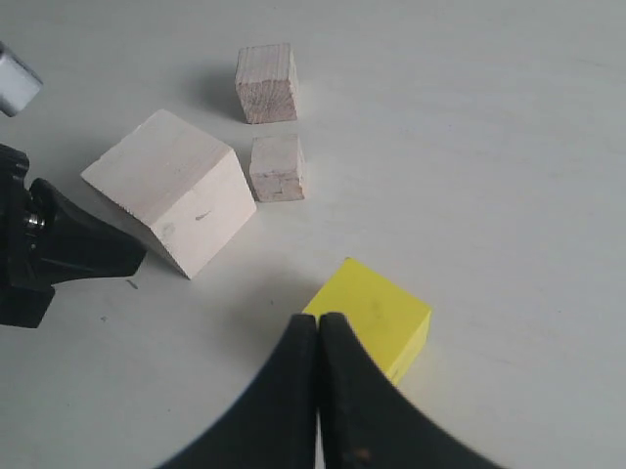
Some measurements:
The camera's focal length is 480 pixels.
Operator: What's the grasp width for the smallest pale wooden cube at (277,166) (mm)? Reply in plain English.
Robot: Looks like 43mm.
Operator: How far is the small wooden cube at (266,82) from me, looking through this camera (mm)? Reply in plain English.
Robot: Close to 420mm.
